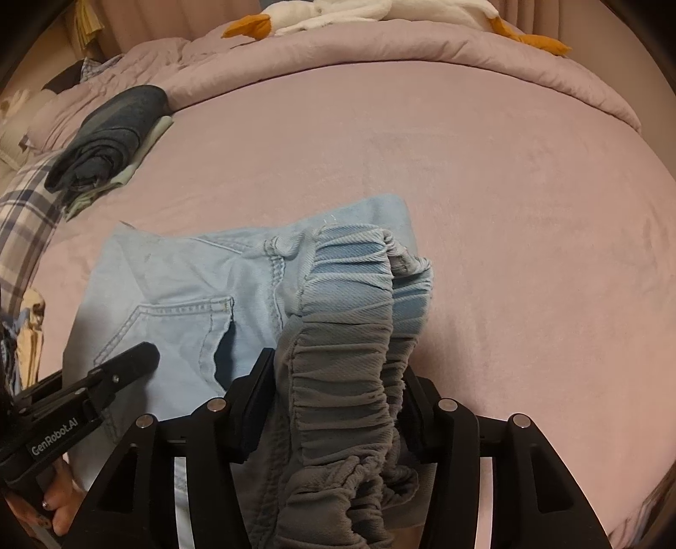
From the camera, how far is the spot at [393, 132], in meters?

Somewhere near 0.206m.

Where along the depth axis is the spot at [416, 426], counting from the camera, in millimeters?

Around 71mm.

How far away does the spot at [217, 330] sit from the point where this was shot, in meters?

It's 0.127m away.

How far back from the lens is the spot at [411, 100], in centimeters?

About 23.6cm from the camera.

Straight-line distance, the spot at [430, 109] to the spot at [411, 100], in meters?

About 0.030m, straight-line.

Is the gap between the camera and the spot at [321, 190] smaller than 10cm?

no

